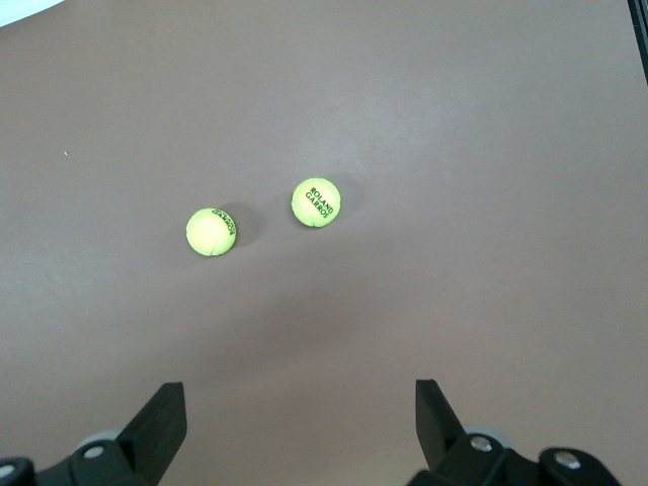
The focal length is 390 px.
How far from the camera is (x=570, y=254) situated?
0.596 m

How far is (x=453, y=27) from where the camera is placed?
557 mm

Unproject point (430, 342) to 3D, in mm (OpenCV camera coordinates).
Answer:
(163, 154, 613)

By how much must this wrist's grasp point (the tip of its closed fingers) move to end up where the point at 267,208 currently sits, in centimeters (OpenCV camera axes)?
(-7.7, -11.4, 42.3)

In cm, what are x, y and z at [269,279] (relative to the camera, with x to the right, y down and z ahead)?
(-8.7, 5.4, 60.0)

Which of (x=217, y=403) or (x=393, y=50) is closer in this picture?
(x=393, y=50)

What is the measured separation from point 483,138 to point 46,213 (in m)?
0.664

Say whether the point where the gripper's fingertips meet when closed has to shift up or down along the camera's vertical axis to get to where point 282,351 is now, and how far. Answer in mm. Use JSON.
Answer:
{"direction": "down", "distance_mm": 108}

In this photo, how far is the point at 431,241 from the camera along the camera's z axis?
0.594 m

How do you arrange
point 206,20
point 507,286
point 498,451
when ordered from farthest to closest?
point 507,286
point 206,20
point 498,451

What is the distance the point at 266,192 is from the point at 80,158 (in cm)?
28.1

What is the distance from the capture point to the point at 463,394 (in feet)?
2.046

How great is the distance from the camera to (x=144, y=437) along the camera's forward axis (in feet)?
0.380

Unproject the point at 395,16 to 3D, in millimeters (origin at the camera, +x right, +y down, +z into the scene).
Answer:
(98, -326, 555)

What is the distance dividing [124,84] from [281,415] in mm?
557

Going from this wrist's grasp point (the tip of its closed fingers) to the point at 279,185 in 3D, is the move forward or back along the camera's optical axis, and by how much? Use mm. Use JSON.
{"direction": "forward", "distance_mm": 419}

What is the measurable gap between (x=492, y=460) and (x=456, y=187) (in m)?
0.528

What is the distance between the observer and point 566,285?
60.2 cm

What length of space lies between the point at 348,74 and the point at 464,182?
232 millimetres

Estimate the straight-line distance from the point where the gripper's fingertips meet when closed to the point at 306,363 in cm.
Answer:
47.1

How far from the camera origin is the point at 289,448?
63.4 cm

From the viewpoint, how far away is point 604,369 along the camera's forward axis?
0.619 m

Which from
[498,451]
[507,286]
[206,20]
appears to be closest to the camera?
[498,451]

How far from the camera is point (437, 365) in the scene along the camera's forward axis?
0.617m

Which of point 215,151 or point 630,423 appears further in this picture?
point 630,423

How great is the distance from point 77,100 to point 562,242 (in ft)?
2.472
